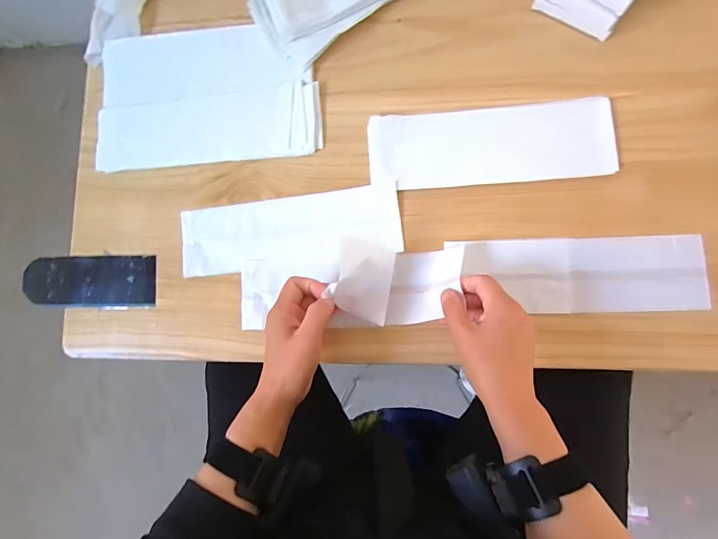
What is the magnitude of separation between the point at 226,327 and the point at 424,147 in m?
0.30

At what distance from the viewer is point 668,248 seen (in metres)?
0.38

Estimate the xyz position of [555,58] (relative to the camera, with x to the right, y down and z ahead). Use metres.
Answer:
(0.216, -0.232, 0.414)

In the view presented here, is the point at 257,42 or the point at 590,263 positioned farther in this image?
the point at 257,42

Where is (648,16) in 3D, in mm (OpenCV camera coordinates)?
(316, -276, 412)

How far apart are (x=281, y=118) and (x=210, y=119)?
0.09 meters

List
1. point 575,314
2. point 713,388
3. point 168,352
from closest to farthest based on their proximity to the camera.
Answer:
point 575,314 → point 168,352 → point 713,388

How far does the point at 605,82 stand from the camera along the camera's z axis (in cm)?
40.3

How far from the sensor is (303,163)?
1.406 feet

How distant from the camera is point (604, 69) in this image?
406 mm

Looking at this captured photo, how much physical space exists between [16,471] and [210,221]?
128.2 centimetres

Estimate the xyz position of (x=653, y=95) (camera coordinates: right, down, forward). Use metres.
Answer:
(0.307, -0.181, 0.392)

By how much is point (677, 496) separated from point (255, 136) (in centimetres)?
111.4

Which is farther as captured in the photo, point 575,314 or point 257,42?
point 257,42

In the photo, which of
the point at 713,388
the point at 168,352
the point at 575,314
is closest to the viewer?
the point at 575,314

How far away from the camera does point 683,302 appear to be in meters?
0.37

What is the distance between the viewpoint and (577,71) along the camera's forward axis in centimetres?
41.0

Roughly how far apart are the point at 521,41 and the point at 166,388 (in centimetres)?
120.9

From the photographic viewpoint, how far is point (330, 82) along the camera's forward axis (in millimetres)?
435

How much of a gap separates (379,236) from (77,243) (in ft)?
1.19

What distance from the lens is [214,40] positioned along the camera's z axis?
0.45 metres

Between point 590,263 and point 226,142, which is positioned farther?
point 226,142

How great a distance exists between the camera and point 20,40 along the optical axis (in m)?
1.11
